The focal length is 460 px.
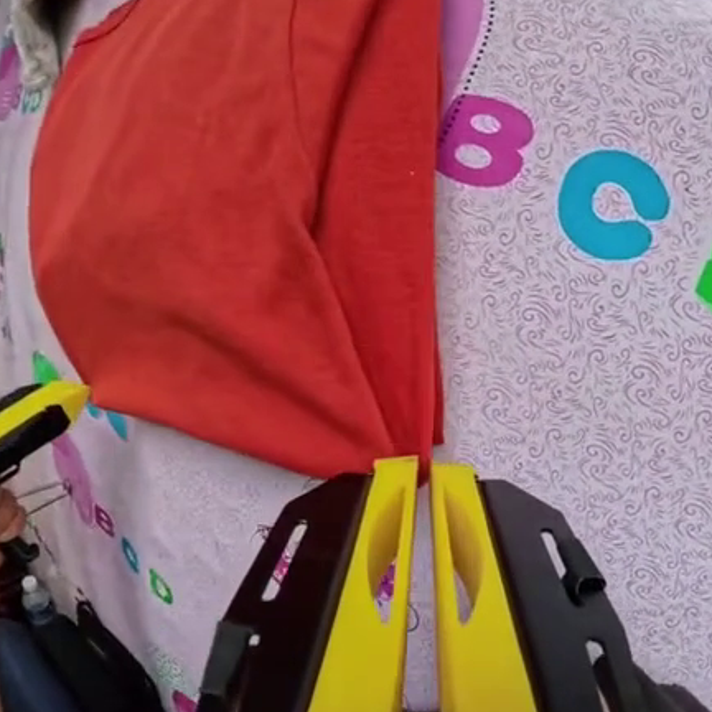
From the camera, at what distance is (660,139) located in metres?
0.134

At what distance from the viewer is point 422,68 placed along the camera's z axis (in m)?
0.168

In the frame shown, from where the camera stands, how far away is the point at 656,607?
0.484 feet

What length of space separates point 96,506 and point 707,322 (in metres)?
0.564

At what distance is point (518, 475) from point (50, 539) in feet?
2.592

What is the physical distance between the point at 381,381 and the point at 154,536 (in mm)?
319

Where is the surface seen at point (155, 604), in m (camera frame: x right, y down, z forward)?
(-0.229, 0.256, 0.433)

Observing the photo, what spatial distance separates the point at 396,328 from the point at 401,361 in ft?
0.044

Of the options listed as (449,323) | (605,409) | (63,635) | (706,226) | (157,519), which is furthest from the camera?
(63,635)

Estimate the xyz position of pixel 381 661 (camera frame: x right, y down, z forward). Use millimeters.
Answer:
(3, 46, 60)

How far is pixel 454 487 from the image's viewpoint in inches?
4.09

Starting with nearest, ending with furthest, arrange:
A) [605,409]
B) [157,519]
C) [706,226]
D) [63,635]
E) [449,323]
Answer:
[706,226] → [605,409] → [449,323] → [157,519] → [63,635]

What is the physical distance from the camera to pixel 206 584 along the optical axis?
35.1cm

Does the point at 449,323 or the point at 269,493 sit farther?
the point at 269,493

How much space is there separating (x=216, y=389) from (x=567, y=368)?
17.4 centimetres

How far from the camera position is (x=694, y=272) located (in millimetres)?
133

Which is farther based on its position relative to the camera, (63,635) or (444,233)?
(63,635)

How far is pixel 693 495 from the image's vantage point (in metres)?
0.138

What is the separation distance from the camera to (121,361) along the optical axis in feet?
0.921

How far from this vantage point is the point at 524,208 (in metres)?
0.166

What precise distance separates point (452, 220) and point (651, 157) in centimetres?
8.0

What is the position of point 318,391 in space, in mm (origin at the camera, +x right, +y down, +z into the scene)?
(-17, 15, 203)

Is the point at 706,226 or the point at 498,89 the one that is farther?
the point at 498,89
